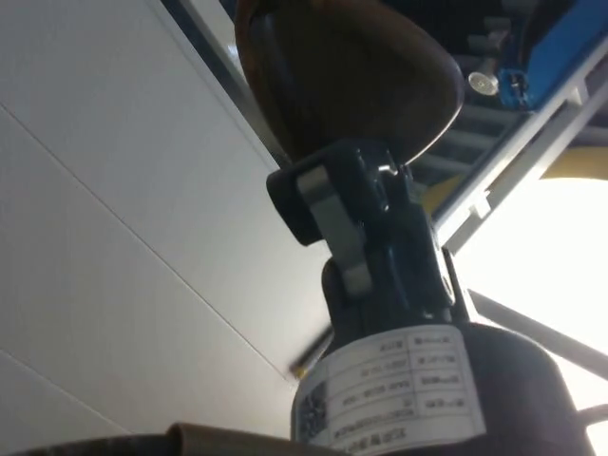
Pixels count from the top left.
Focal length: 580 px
Operator: depth of pixel column 72, row 400
Answer in metres. Number only.
Robot: 1.6
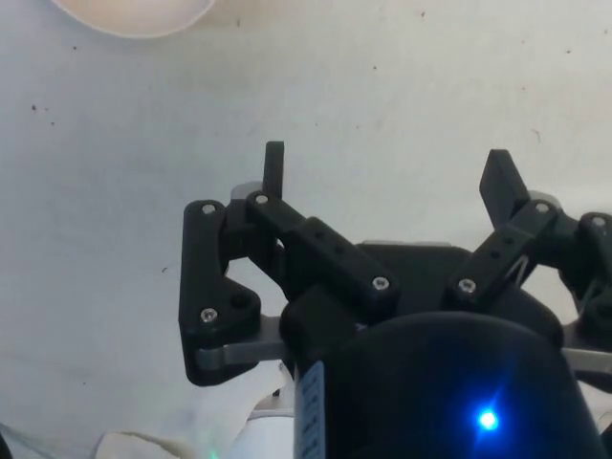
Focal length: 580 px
Operator: depth of pixel column 58, row 262
Answer in metres. Number only.
Robot: 0.5
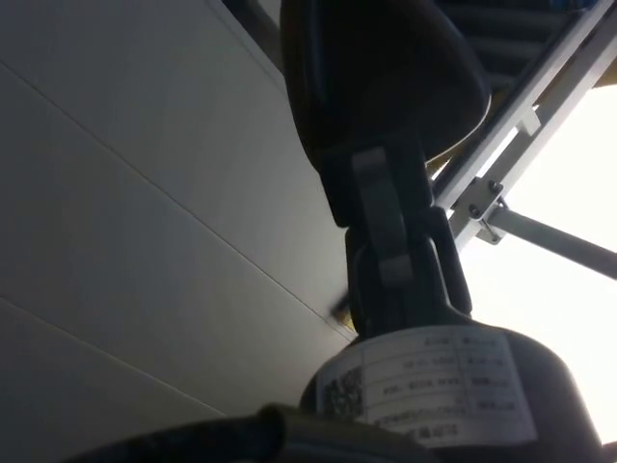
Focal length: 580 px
Operator: depth of pixel column 248, row 354
Answer in metres. Number only.
Robot: 1.8
